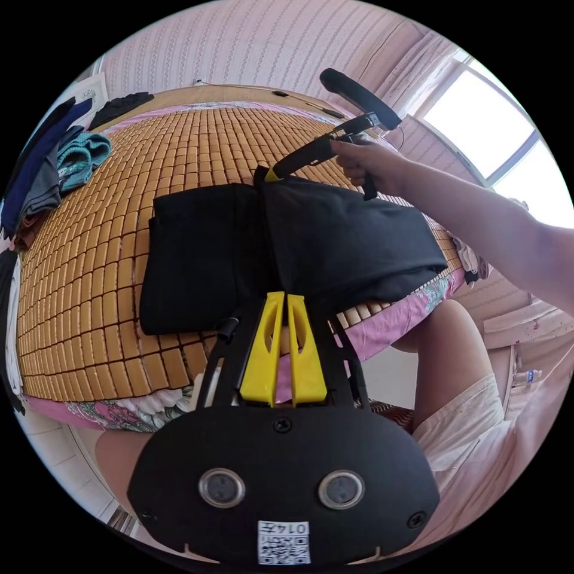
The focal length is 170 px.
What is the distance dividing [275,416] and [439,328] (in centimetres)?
48.4

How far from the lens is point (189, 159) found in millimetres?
250

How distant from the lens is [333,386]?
2.49 inches

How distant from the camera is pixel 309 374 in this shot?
2.71 inches

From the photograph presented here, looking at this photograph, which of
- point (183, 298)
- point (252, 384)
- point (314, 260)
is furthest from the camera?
point (314, 260)

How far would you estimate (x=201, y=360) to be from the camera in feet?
0.521

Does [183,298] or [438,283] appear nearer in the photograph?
[183,298]

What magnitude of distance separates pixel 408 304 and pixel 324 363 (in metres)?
0.307

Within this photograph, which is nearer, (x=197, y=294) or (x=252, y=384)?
(x=252, y=384)

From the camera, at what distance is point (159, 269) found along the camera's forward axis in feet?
0.499

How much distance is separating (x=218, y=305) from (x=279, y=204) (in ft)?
0.568

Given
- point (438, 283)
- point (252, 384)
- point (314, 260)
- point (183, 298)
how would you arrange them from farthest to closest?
point (438, 283)
point (314, 260)
point (183, 298)
point (252, 384)

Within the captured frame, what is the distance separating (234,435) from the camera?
0.041 meters

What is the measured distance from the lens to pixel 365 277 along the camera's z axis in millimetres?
238

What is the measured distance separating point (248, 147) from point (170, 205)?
0.286 metres

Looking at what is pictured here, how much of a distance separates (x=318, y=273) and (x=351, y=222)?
0.137m

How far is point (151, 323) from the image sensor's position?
13.4 centimetres

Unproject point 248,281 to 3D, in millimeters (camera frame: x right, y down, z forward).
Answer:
(-47, -13, 188)

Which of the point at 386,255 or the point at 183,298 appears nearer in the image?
the point at 183,298

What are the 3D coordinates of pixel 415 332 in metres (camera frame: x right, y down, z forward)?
(0.373, 0.117, 0.410)

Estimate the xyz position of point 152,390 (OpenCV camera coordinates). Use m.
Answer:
(-0.151, 0.107, 0.129)

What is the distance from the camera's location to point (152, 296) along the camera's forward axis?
14.1 centimetres

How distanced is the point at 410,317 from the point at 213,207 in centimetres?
40.1
